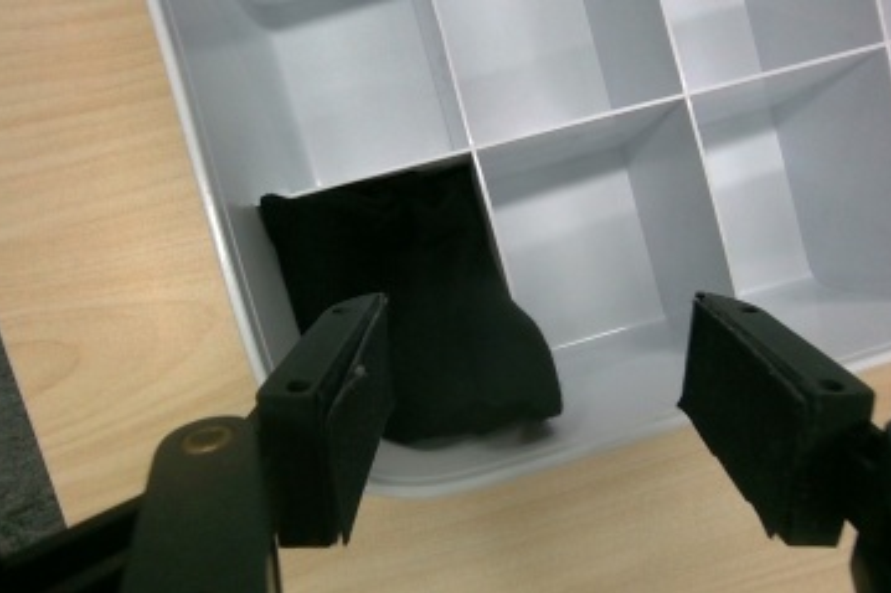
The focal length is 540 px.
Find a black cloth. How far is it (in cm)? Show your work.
Pixel: (385, 234)
Edge pixels: (370, 181), (456, 433)
Apparent span = √((456 - 370)² + (433 - 181)²) = 266 px
Real span ≈ 7.1 cm
Depth = focal length × real span / apparent span = 540 × 7.1 / 266 = 14.4 cm
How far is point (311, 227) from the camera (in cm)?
14.3
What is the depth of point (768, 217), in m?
0.209
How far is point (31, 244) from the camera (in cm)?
18.5
